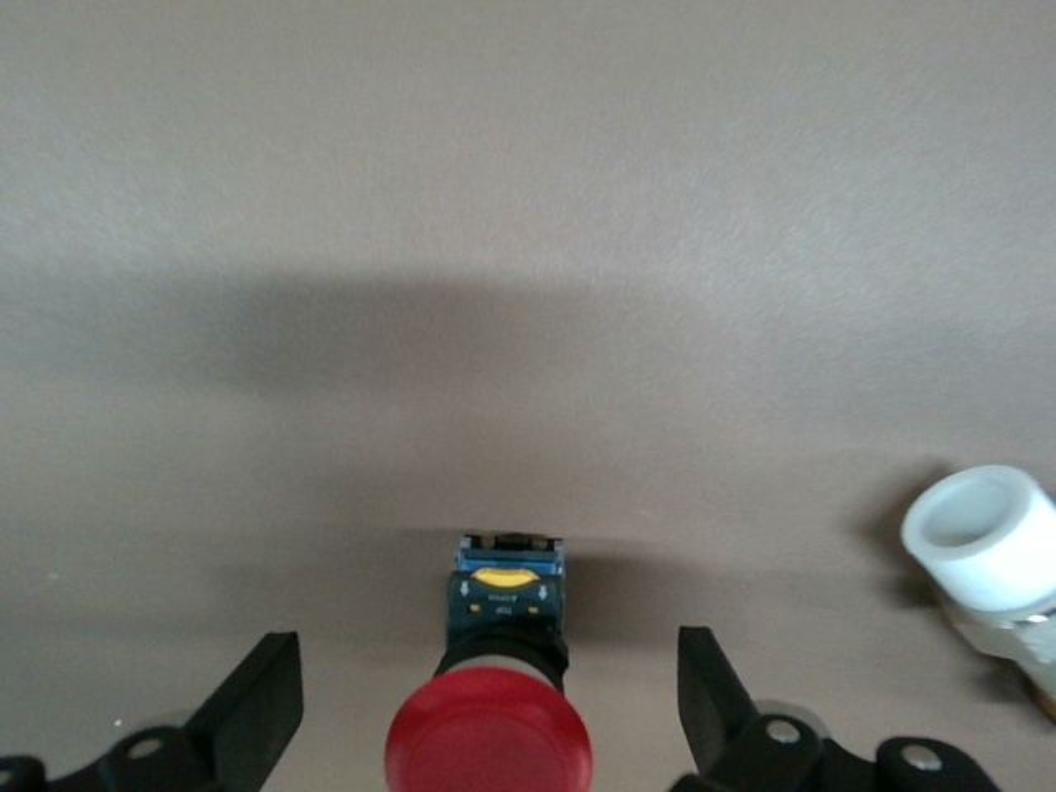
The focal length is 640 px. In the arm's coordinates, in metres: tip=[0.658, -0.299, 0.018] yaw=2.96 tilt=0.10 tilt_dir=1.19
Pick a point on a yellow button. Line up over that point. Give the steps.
Yellow button: at (500, 578)
Where the gripper would land: (500, 593)
Gap right in the picture ≈ 0.003 m
Gap up in the picture ≈ 0.020 m
Picture right, in the arm's axes = (cos(yaw), sin(yaw)) = (cos(2.96), sin(2.96)) = (-0.984, 0.181)
Picture up, in the arm's axes = (-sin(yaw), cos(yaw)) = (-0.181, -0.984)
Move = gap right × picture right + gap up × picture up = 0.003 × (-0.984, 0.181) + 0.020 × (-0.181, -0.984) = (-0.007, -0.019) m
Goal = tip + move = (0.658, -0.299) + (-0.007, -0.019) = (0.651, -0.318) m
Length of the move = √((-0.007)² + (-0.019)²) = 0.02025 m
Already lined up (within 0.02 m)? 0.02025 ≥ 0.02, so no
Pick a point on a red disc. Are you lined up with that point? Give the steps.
Red disc: at (482, 730)
Where the gripper would land: (500, 593)
Gap right in the picture ≈ 0.003 m
Gap up in the picture ≈ 0.014 m (measured in the arm's xy plane; from this camera angle, the point appears below the landing spot)
Picture right, in the arm's axes = (cos(yaw), sin(yaw)) = (cos(2.96), sin(2.96)) = (-0.984, 0.181)
Picture up, in the arm's axes = (-sin(yaw), cos(yaw)) = (-0.181, -0.984)
Move = gap right × picture right + gap up × picture up = 0.003 × (-0.984, 0.181) + 0.014 × (-0.181, -0.984) = (-0.005, -0.013) m
Goal = tip + move = (0.658, -0.299) + (-0.005, -0.013) = (0.653, -0.312) m
Length of the move = √((-0.005)² + (-0.013)²) = 0.014 m
Lined up (within 0.02 m)? 0.014 < 0.02, so yes
